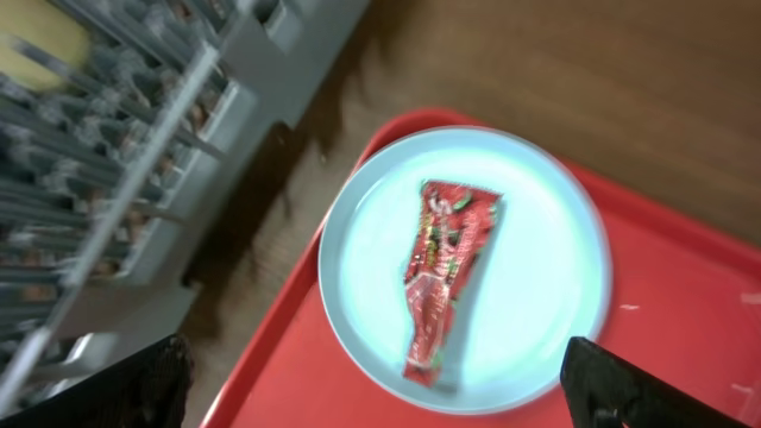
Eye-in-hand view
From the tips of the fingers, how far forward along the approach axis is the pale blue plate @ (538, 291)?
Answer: 5.4 in
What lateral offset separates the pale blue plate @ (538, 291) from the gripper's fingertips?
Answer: 4.1 in to the right
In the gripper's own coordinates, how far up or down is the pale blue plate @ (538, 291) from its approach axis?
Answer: 3.2 in down
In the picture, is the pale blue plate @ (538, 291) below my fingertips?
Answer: no
